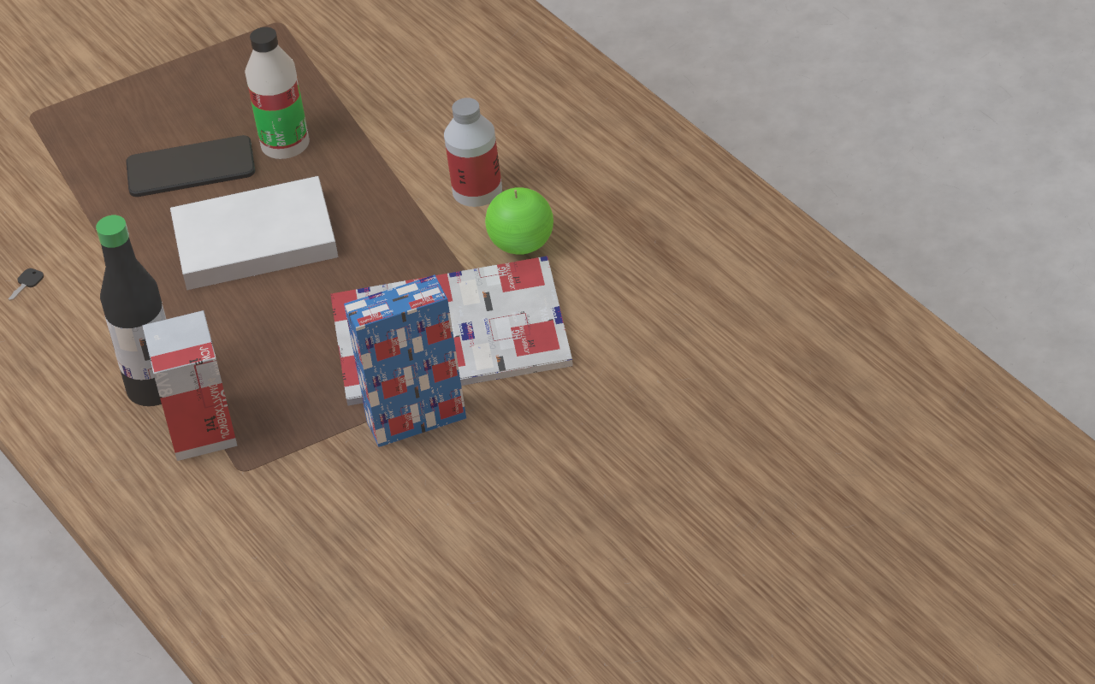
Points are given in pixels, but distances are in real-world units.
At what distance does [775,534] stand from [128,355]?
0.70 metres

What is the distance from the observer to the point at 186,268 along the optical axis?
9.860 ft

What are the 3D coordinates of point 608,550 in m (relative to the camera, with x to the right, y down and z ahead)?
(0.060, 0.205, 2.695)

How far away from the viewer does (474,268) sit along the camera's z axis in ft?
9.80

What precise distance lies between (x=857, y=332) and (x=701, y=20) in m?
1.62

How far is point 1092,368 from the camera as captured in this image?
3787 millimetres

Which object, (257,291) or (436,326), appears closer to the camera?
(436,326)

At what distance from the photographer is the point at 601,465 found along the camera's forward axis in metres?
2.78

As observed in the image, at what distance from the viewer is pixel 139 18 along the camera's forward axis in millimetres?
3381

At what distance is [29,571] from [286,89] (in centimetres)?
93.2

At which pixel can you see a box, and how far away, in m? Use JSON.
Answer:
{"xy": [405, 360], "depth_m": 2.755}

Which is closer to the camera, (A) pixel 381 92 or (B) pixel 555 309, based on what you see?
(B) pixel 555 309

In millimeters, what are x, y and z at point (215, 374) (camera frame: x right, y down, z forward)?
(-335, 33, 2765)

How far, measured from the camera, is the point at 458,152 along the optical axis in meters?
3.02

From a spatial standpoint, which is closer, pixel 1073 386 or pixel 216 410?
pixel 216 410

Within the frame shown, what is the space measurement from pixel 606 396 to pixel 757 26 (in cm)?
167.0

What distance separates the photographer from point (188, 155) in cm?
317.0

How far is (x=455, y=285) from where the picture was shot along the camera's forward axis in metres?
2.97
